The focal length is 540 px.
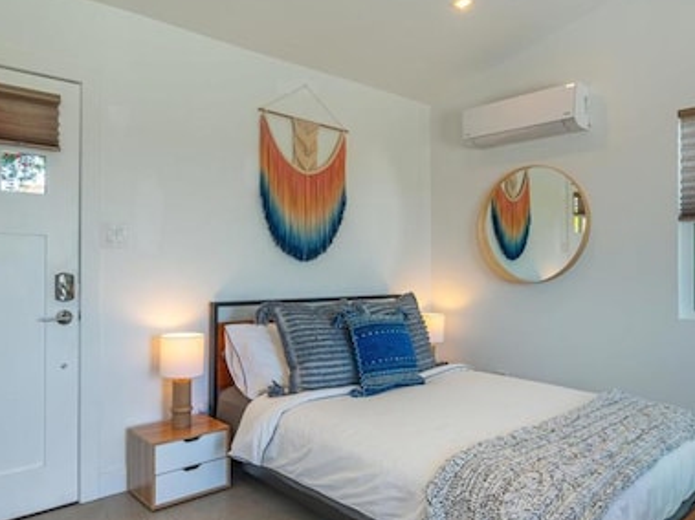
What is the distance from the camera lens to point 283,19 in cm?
318

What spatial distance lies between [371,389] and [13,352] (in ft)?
5.76

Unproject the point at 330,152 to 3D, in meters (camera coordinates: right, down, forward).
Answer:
(-0.12, -0.78, 3.90)

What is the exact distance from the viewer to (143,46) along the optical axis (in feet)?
9.84

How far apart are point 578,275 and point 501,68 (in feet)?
5.36

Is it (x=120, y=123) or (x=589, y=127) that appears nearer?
(x=120, y=123)

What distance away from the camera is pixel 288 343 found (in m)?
2.92

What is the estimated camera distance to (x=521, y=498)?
5.38ft

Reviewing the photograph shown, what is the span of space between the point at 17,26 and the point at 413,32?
222cm

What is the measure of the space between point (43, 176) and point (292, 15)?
163 cm

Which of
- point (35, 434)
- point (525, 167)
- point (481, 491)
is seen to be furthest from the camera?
point (525, 167)

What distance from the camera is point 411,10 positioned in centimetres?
327

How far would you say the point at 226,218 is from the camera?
334 cm

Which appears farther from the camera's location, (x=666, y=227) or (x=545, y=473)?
(x=666, y=227)

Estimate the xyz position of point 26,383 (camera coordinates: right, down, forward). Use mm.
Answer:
(-1553, 601, 2632)

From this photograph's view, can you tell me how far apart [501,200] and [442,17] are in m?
1.38

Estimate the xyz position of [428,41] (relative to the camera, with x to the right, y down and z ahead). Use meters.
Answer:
(0.55, -1.47, 3.62)

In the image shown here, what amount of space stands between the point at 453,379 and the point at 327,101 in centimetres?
214

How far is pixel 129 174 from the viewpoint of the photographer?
2.94 meters

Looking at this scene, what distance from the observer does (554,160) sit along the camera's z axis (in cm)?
373

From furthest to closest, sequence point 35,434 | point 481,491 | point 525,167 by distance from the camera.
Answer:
point 525,167
point 35,434
point 481,491

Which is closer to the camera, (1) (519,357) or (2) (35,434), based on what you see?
(2) (35,434)

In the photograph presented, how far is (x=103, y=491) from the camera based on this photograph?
283cm
